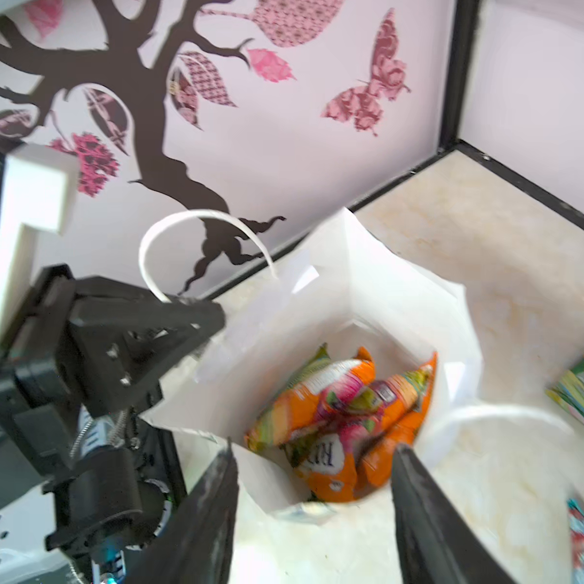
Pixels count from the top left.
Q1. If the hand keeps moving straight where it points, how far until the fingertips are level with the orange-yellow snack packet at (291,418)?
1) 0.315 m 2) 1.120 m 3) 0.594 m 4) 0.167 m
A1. 4) 0.167 m

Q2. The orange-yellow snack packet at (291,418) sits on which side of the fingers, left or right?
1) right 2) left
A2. 2) left

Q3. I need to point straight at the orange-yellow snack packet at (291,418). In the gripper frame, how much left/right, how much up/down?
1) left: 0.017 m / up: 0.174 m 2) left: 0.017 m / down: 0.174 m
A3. 2) left: 0.017 m / down: 0.174 m

